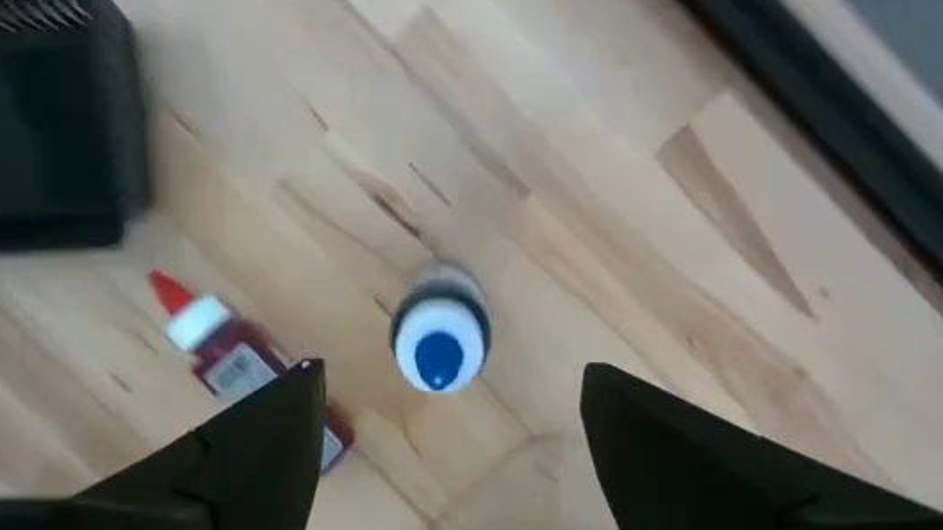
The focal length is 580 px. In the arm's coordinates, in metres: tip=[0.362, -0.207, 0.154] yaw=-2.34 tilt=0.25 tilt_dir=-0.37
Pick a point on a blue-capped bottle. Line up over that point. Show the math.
Blue-capped bottle: at (442, 329)
Spot straight below the gripper: (457, 318)
Gap right in the picture ≈ -0.004 m
Gap up in the picture ≈ -0.003 m
Picture right, in the arm's axes = (cos(yaw), sin(yaw)) = (cos(-2.34), sin(-2.34)) = (-0.696, -0.718)
Picture up, in the arm's axes = (-sin(yaw), cos(yaw)) = (0.718, -0.696)
Move = gap right × picture right + gap up × picture up = -0.004 × (-0.696, -0.718) + (-0.003) × (0.718, -0.696) = (0.001, 0.005) m
New position = tip + move = (0.362, -0.207) + (0.001, 0.005) = (0.363, -0.202) m
Distance to move = √(0.001² + 0.005²) = 0.005 m
Already lined up (within 0.02 m)? 0.005 < 0.02, so yes
